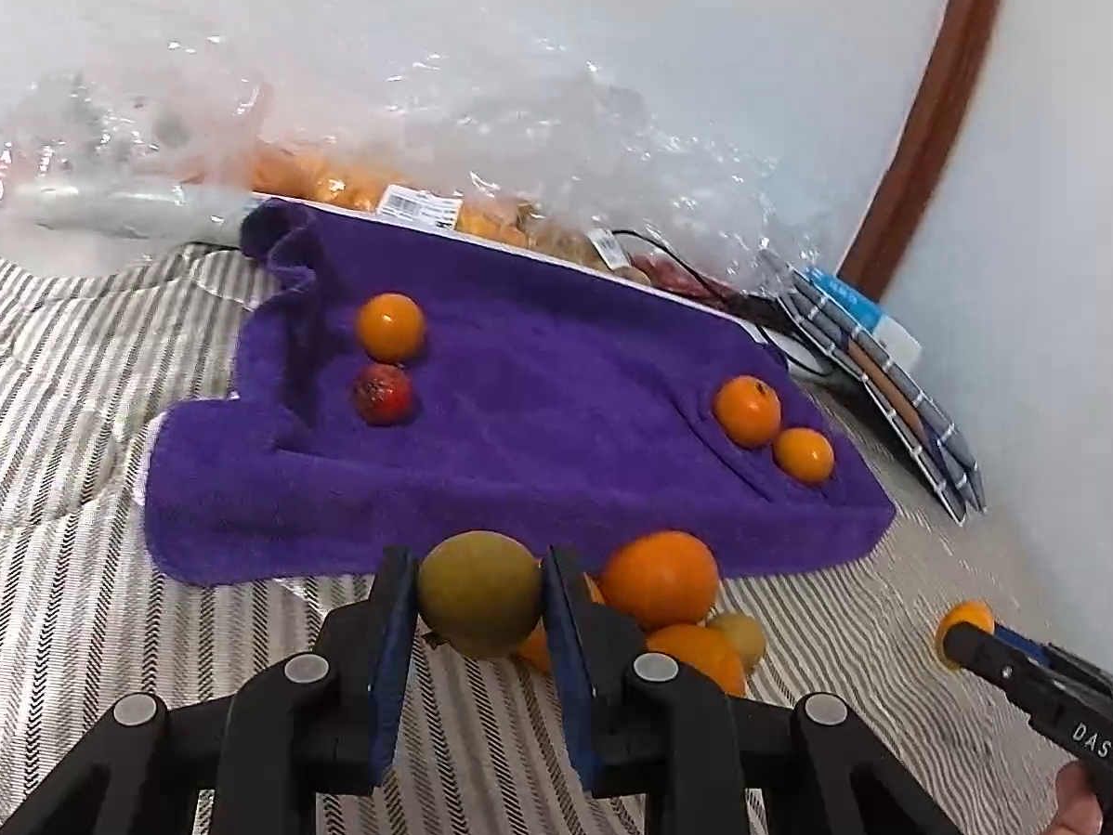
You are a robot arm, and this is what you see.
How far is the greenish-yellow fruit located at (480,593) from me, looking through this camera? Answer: About 0.108 metres.
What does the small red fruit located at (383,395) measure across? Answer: About 0.024 metres.
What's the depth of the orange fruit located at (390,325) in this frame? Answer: About 0.251 metres.
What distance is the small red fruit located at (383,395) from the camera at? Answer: About 0.221 metres.
